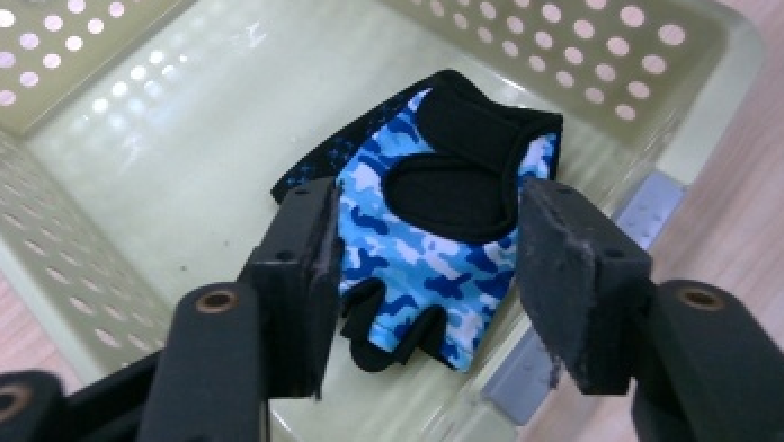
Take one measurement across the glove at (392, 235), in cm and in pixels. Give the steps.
Actual span ≈ 12.2 cm
Edge pixels: (350, 338), (458, 76)
Span in the image = √((458 − 350)² + (338 − 76)²) = 283 px
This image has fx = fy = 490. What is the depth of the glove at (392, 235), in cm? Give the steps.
Distance from the camera = focal length × actual span / span in the image = 490 × 12.2 / 283 = 21.1 cm
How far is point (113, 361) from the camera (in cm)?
13.9
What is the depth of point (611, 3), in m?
0.18
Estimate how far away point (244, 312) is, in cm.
6.9
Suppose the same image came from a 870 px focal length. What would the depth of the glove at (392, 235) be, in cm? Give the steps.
Distance from the camera = focal length × actual span / span in the image = 870 × 12.2 / 283 = 37.5 cm
